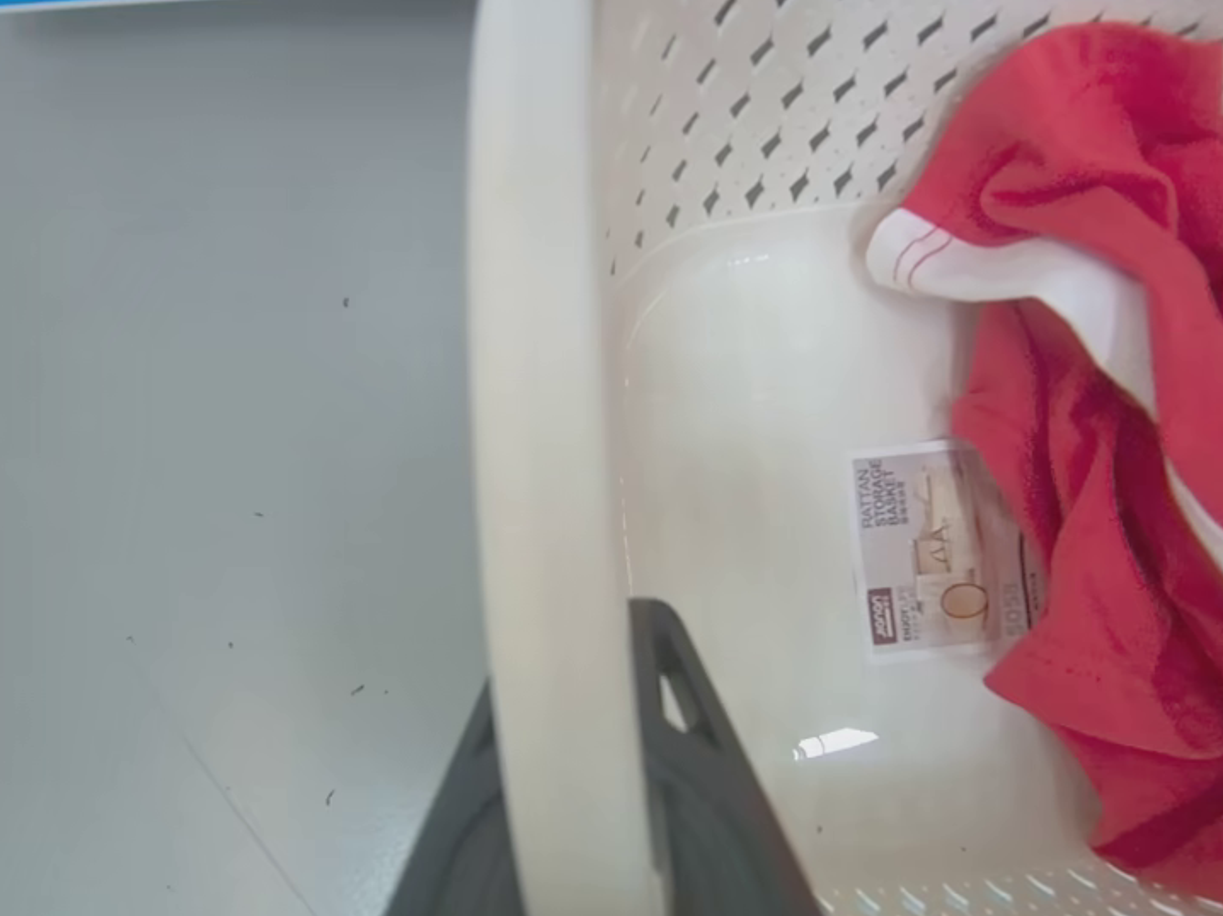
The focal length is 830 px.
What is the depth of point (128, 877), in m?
0.214
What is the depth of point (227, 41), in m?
0.227
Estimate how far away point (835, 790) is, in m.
0.224
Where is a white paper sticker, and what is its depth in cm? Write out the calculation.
Location: (932, 549)
Endpoints: (931, 442), (960, 651)
Apparent size = √((960 - 931)² + (651 - 442)²) = 211 px
True size ≈ 5.9 cm
Distance from the camera = focal length · true size / apparent size = 830 · 5.9 / 211 = 23.2 cm
